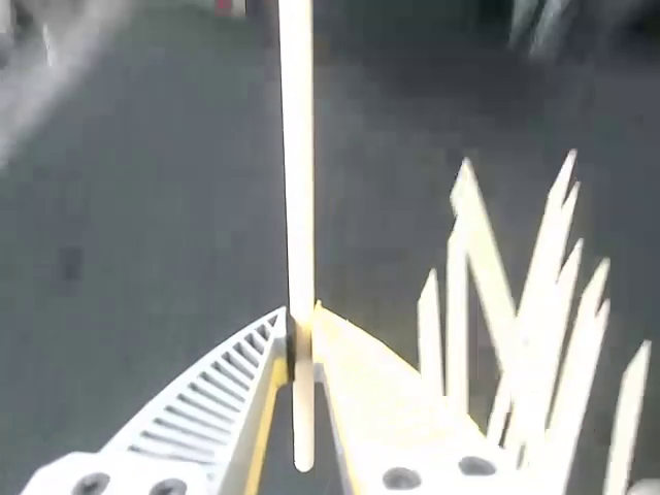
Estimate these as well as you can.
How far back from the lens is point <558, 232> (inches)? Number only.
11.6
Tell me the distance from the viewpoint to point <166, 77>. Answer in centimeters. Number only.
40.4
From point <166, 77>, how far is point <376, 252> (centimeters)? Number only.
24.4
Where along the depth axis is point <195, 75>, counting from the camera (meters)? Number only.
0.400
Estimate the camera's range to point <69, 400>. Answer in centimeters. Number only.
29.3
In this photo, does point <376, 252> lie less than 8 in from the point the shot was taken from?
nope
